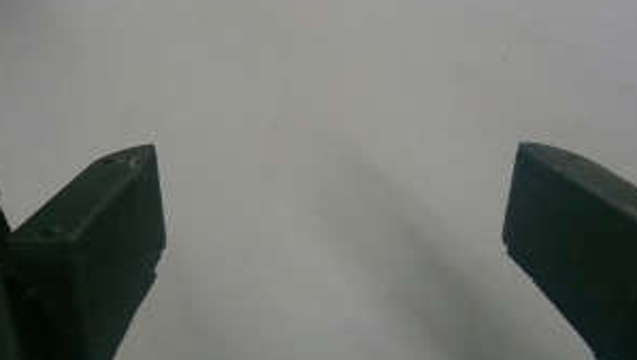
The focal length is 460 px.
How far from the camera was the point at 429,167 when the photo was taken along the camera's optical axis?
0.532ft

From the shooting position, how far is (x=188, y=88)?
8.27 inches

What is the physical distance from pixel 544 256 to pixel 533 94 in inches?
3.61

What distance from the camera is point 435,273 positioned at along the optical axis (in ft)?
0.477

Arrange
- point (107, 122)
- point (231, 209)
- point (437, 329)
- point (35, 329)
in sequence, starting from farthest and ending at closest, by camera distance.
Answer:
point (107, 122) → point (231, 209) → point (437, 329) → point (35, 329)

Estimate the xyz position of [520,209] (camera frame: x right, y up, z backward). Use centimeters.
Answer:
(4.2, -0.6, -9.7)

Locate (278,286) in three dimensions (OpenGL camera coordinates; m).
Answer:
(-0.014, -0.036, -0.157)

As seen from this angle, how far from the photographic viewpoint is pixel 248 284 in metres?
0.160

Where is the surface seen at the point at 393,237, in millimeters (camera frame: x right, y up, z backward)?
(25, -19, -154)

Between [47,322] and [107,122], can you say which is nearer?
[47,322]

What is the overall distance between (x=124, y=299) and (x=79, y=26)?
227 mm

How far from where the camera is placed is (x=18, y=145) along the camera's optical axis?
224mm

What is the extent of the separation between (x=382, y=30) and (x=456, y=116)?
53mm

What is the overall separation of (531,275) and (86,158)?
0.620ft

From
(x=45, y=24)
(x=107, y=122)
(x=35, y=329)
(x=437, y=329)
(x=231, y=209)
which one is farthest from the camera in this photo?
(x=45, y=24)

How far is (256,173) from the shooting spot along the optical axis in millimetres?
180

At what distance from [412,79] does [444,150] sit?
0.111 feet

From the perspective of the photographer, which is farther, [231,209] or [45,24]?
[45,24]

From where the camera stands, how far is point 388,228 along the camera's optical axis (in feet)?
0.512

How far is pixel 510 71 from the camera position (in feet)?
0.559

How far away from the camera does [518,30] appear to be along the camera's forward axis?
0.177 meters

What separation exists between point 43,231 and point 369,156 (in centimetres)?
12.1

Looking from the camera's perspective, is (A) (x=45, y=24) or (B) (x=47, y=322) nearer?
(B) (x=47, y=322)
